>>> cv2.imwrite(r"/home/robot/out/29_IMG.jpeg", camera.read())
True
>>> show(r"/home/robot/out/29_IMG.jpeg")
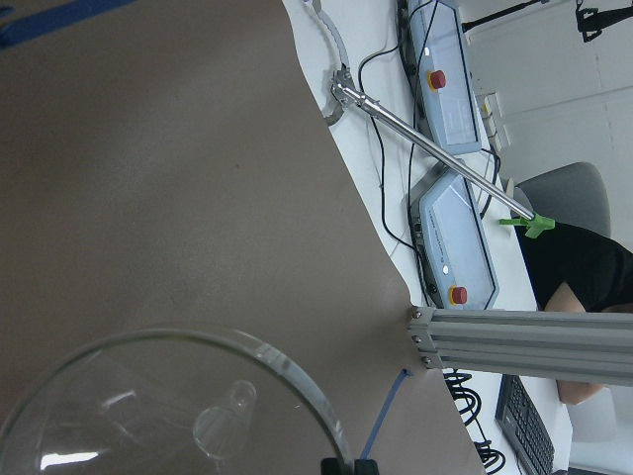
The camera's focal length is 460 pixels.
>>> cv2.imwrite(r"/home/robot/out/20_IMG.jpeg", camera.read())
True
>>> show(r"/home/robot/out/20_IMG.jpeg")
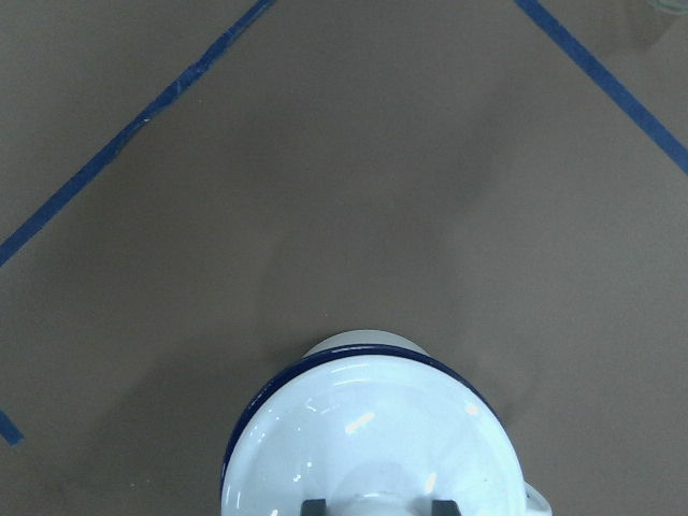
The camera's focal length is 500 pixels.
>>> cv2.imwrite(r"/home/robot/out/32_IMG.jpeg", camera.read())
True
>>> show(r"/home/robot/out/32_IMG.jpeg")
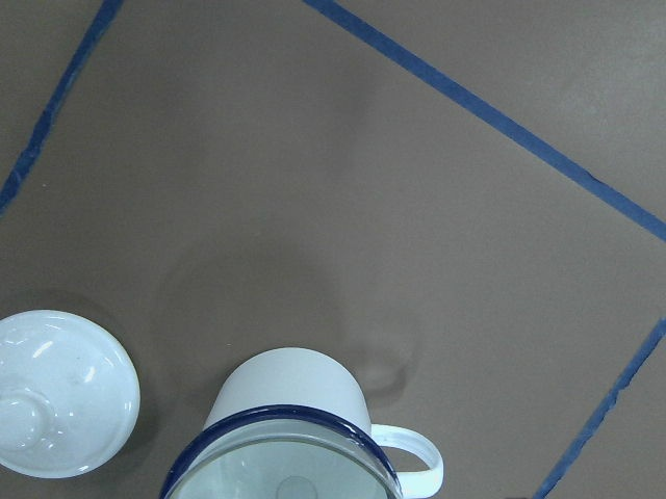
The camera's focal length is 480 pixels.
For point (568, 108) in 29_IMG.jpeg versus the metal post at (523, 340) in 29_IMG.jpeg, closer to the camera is the metal post at (523, 340) in 29_IMG.jpeg.
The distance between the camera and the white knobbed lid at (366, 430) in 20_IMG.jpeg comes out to 16 centimetres.
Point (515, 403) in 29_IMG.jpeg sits 105 centimetres from the camera.
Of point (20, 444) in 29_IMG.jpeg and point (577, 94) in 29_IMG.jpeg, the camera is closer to point (20, 444) in 29_IMG.jpeg.
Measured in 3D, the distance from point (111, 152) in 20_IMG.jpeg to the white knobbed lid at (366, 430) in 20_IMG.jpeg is 23 centimetres.
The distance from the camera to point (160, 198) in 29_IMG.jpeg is 27 centimetres.
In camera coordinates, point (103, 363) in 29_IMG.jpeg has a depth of 23 centimetres.
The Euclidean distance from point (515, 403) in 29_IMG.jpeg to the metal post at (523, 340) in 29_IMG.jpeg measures 75 centimetres.
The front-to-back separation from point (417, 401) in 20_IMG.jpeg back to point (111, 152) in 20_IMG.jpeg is 13 centimetres.
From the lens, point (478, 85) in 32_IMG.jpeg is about 29 centimetres away.
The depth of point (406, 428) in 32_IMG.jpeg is 32 centimetres.
